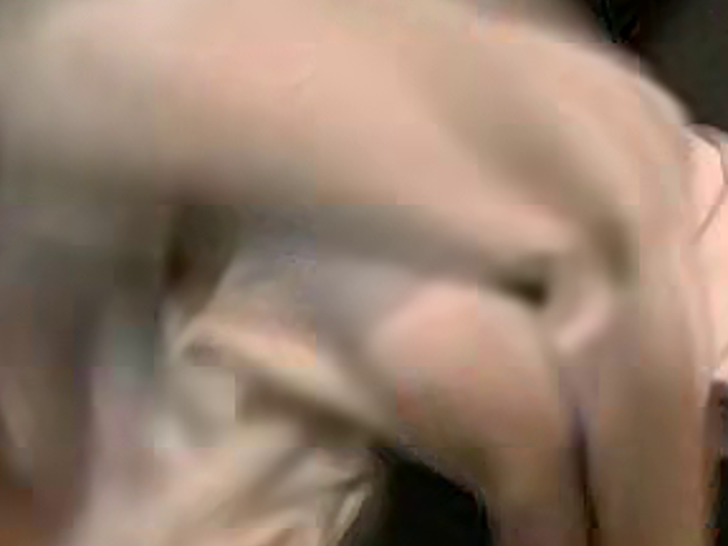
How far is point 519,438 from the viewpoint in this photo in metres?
0.066

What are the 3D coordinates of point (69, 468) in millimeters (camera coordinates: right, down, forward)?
(-26, 17, 93)

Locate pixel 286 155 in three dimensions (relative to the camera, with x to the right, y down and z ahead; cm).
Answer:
(-0.5, -0.8, 7.4)

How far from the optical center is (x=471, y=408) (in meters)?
0.068

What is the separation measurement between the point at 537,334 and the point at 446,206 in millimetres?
11

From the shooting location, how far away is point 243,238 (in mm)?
79

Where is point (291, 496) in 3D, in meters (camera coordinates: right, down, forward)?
(-0.005, 0.017, 0.079)

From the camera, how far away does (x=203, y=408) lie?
0.082 m

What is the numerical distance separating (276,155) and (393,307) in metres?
0.013

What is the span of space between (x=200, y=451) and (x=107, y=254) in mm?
18

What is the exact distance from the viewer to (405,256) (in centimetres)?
7.2

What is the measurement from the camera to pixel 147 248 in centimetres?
8.4

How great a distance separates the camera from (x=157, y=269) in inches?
3.30

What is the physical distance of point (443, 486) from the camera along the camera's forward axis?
0.225 feet

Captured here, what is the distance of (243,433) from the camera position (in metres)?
0.080
